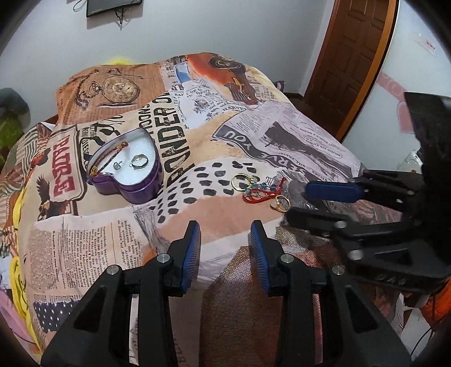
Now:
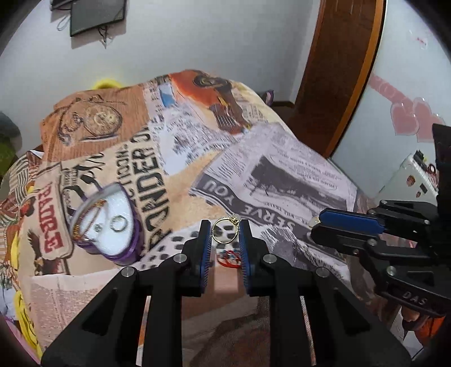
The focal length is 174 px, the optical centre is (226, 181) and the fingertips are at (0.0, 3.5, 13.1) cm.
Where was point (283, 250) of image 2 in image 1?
[298, 188]
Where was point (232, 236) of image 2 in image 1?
[252, 169]
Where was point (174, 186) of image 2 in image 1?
[195, 136]
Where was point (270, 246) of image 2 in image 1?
[285, 183]
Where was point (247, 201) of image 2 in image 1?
[262, 150]
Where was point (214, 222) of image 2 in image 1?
[235, 159]
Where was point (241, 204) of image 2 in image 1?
[257, 151]
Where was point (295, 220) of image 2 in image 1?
[306, 169]
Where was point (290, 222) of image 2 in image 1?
[302, 169]
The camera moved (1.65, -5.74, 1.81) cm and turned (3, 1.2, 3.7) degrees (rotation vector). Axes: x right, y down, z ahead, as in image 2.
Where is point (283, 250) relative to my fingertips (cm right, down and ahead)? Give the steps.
In image 1: (298, 188)
Lens distortion: too large to triangulate
Depth ≈ 15.9 cm
Right of the camera ≈ 5.8 cm
Down from the camera ≈ 6.9 cm
Offset = (right, down, depth) - fingertips = (5.8, 6.9, 15.9) - (0.0, 3.5, 13.1) = (5.8, 3.4, 2.8) cm
Between the fingers? no
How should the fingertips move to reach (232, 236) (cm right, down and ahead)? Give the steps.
In image 1: (252, 169)
Lens distortion: small
Corrected for the turn = (252, 169) rotated by (-3, -1.2, -3.7) degrees = (248, 177)
Parallax in y = 177 - 236 = -59 px
Pixels from centre = 177 - 181 = -4 px
Depth = (focal length * move down - pixels from centre * move ahead) / parallax = (174 * (-5.74) - (-4) * 1.81) / (-59) = (-998.76 - (-7.24)) / (-59) = -991.52 / (-59) = 16.8 cm
Right of the camera ≈ 0.7 cm
Down from the camera ≈ 5.5 cm
Offset = (right, down, depth) - fingertips = (0.7, 5.5, 16.8) - (0.0, 3.5, 13.1) = (0.7, 2.0, 3.7) cm
Between the fingers? no
